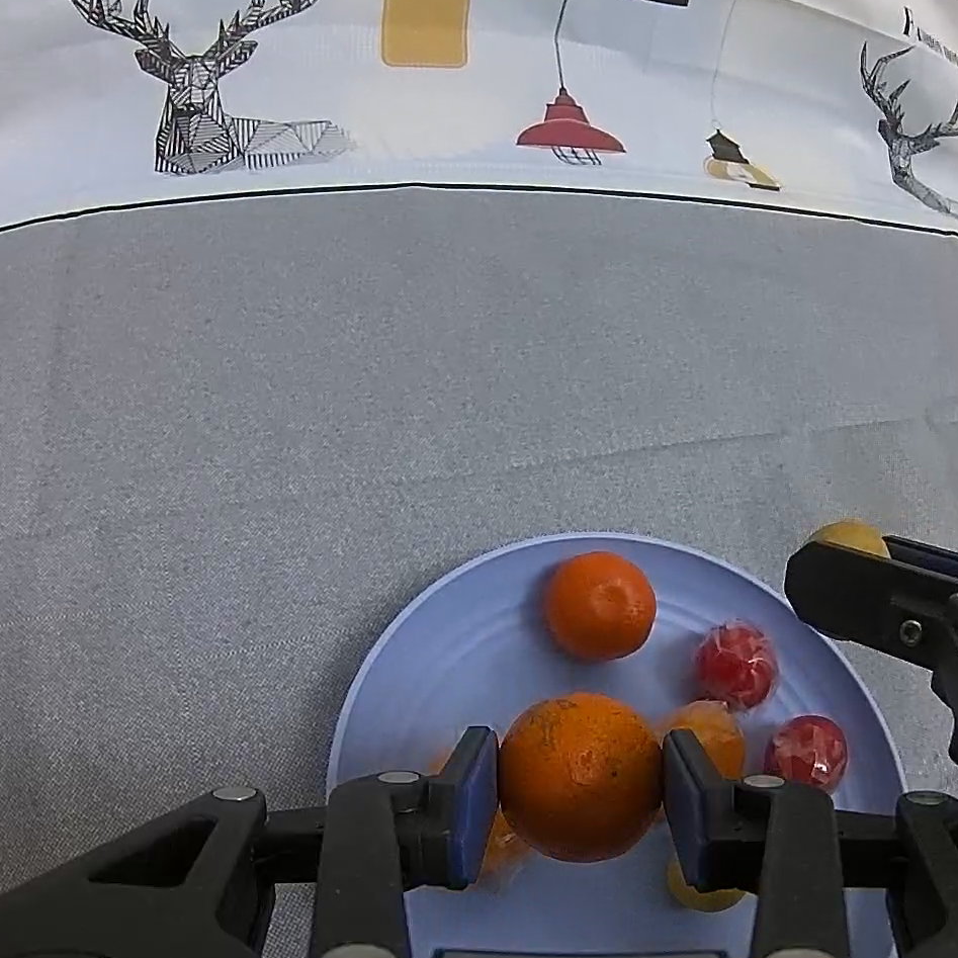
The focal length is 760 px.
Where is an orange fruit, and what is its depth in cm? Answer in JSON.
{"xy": [582, 767], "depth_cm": 12.4}
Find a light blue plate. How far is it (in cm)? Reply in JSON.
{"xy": [468, 654], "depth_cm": 25.2}
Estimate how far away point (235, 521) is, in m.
0.259
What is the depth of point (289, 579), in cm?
25.5
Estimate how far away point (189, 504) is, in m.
0.255
